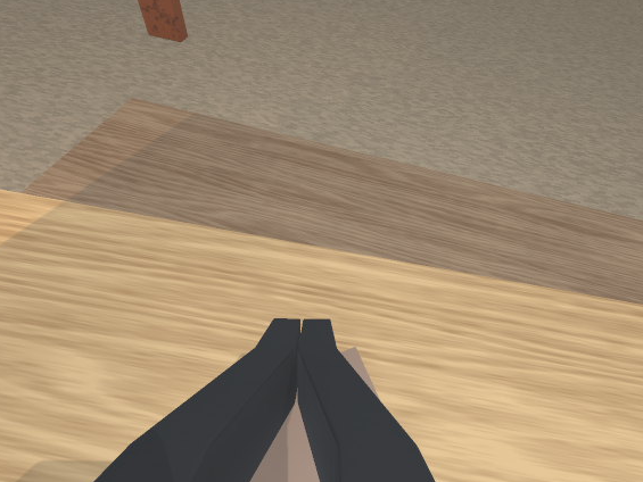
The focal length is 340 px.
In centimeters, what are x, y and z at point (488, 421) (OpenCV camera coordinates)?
(7.4, 7.9, 14.7)

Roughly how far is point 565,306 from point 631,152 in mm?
1771

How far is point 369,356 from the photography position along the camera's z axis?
0.529 ft

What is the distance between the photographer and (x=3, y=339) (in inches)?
6.18

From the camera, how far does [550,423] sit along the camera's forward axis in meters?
0.148

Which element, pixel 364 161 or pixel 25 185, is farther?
pixel 25 185

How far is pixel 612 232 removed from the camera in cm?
21.9

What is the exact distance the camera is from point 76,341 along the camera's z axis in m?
0.158

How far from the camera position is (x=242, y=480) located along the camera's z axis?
0.252ft

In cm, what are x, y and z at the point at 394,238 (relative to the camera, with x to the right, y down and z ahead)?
(4.4, -0.2, 20.5)

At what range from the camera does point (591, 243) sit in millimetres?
212

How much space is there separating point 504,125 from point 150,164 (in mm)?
1614

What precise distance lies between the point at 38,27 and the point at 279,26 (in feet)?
3.777

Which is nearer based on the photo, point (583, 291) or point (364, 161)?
point (583, 291)

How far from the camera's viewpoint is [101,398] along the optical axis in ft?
0.475

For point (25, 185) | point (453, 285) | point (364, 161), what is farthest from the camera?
point (25, 185)

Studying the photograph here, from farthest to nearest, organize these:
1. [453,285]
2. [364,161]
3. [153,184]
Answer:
[364,161]
[153,184]
[453,285]

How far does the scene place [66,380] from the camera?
14.8 cm

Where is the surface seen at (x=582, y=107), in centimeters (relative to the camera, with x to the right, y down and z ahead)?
(127.4, -65.3, 161.3)

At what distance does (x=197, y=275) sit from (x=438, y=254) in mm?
136

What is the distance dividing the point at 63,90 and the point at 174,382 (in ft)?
5.602

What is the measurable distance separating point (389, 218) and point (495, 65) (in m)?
2.060
